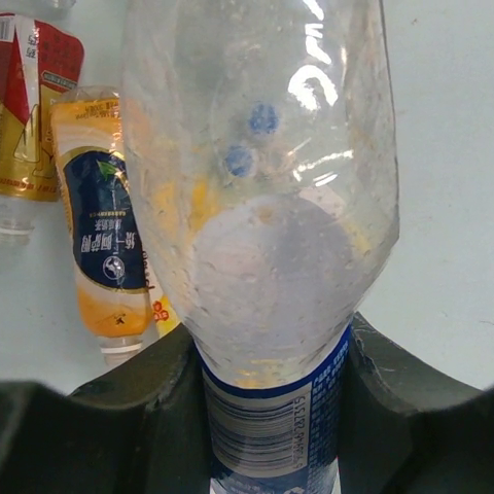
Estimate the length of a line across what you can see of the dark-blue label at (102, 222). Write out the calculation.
Actual size ≈ 10.3 cm
Endpoints: (92, 150), (113, 288)
Apparent size = sqrt((113 - 92)^2 + (288 - 150)^2) = 140 px
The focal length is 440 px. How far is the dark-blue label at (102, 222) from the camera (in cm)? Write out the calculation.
Distance = focal length * actual size / apparent size = 440 * 10.3 / 140 = 32.4 cm
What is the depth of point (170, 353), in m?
0.092
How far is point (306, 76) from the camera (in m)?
0.064
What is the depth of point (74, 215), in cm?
32.7
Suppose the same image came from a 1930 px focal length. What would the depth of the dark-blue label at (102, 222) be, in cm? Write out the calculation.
Distance = focal length * actual size / apparent size = 1930 * 10.3 / 140 = 142.0 cm
